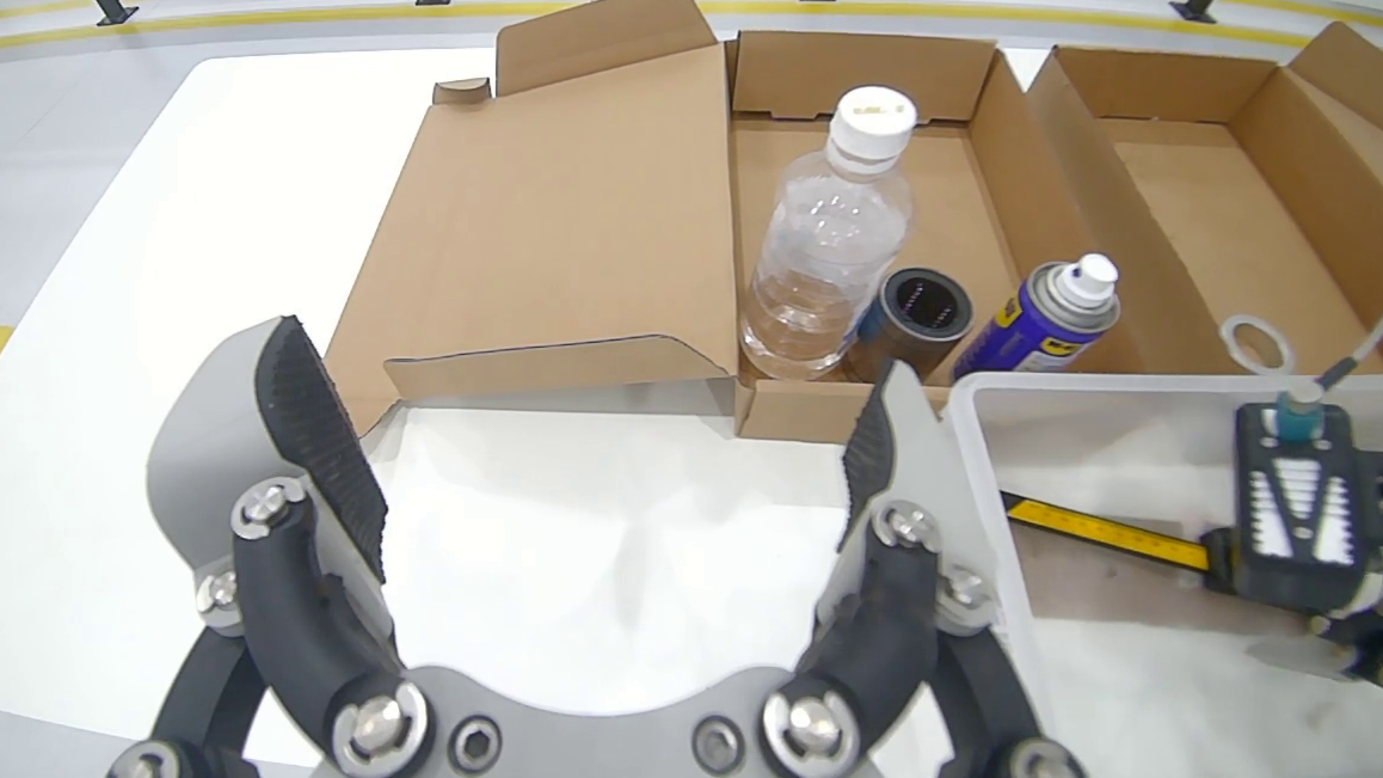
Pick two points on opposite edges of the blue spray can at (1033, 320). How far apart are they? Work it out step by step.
Real size: about 4.6 cm
Endpoints: (1011, 298), (1074, 361)
Apparent size = sqrt((1074 - 1011)^2 + (361 - 298)^2) = 89 px
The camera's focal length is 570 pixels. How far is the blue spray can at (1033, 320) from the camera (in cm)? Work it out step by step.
Distance from the camera = focal length * real size / apparent size = 570 * 4.6 / 89 = 29.5 cm
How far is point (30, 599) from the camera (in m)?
0.313
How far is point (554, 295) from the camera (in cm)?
36.2
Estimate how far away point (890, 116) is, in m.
0.223
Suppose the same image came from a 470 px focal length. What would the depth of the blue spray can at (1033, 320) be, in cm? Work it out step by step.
Distance from the camera = focal length * real size / apparent size = 470 * 4.6 / 89 = 24.3 cm
